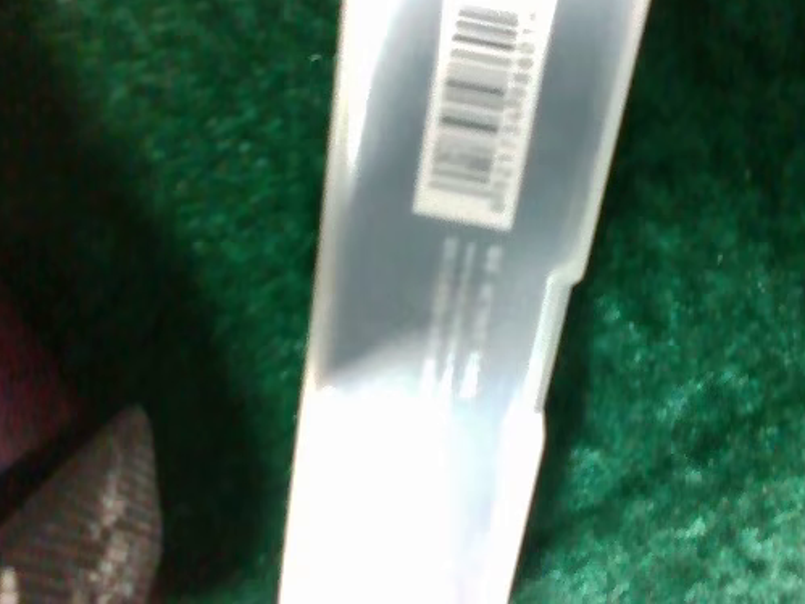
if the hand moves 0.72 cm straight ahead, does it still fall short of the bar Yes.
Am I supposed to move up or down in my camera frame to point at the bar? Should be up.
What side-to-side motion aligns the claw with the bar? Just about 0.7 cm to the left.
